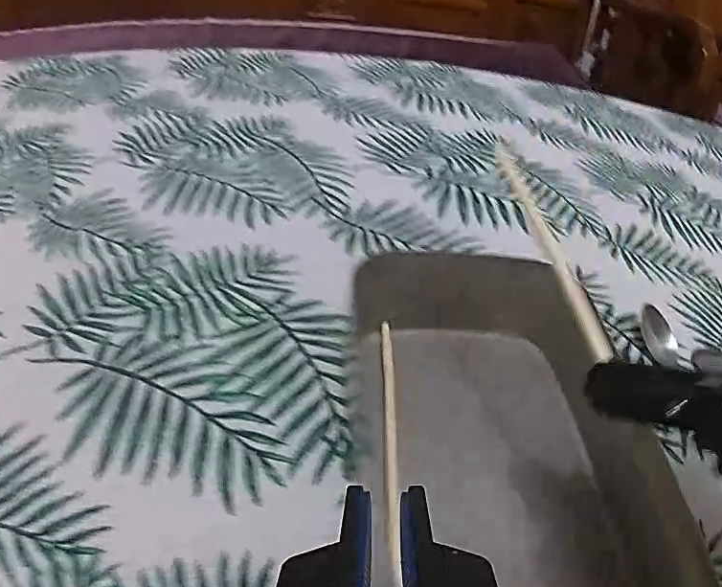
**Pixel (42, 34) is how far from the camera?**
Around 1.091 metres.

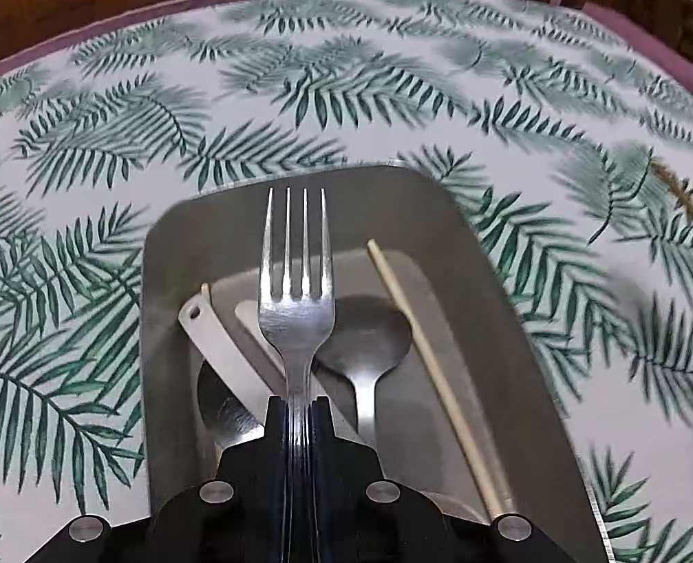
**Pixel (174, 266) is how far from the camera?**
Around 0.163 metres.

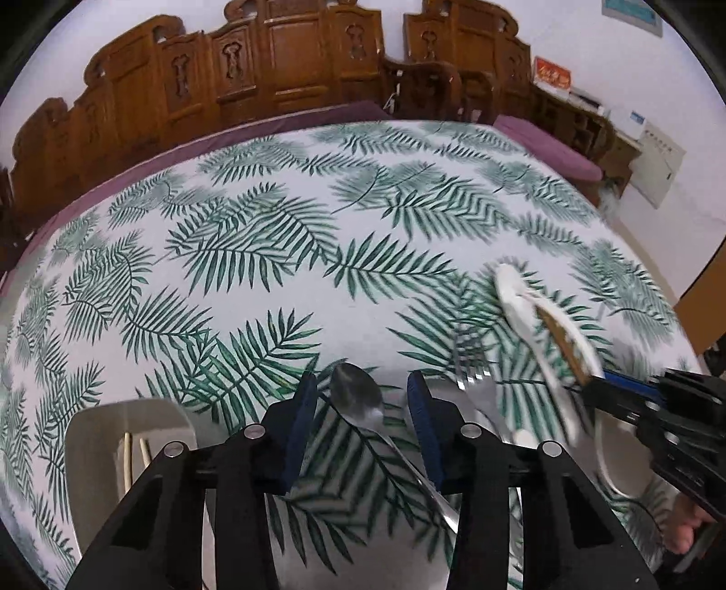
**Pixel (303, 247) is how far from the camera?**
Around 0.250 metres.

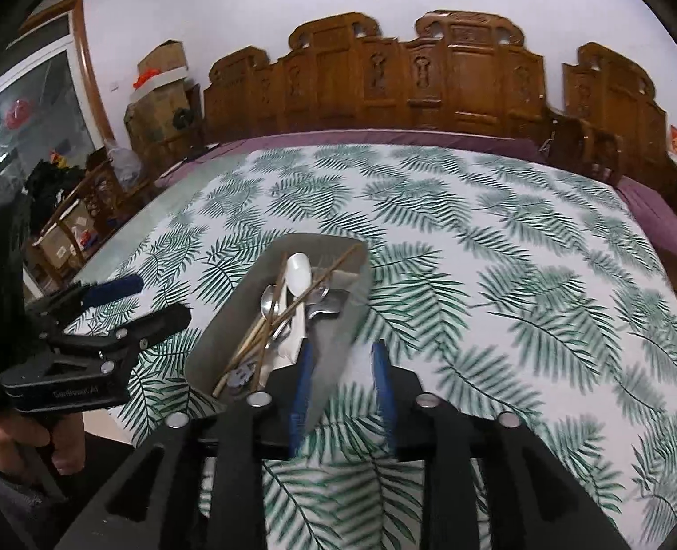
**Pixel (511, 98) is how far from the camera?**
Around 0.860 metres.

